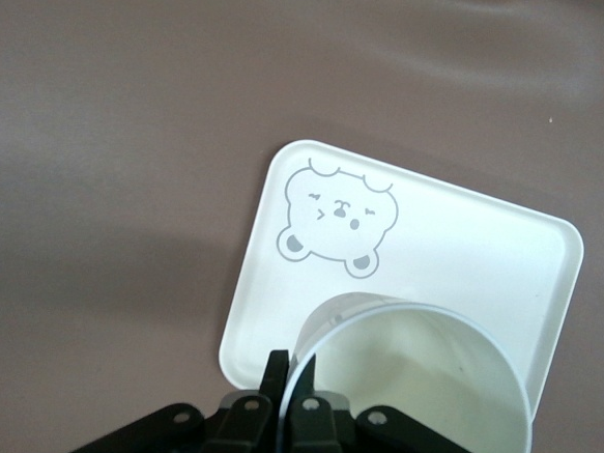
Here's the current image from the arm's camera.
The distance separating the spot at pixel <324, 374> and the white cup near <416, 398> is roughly 4.6 cm.
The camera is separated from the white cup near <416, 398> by 18.6 cm.
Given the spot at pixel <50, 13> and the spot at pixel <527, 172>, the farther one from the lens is the spot at pixel <527, 172>.
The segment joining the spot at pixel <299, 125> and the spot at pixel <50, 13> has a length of 21.2 cm.
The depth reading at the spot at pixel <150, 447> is 10.1 cm.
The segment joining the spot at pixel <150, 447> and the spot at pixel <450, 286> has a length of 31.9 cm.
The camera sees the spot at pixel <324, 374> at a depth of 20.2 cm.
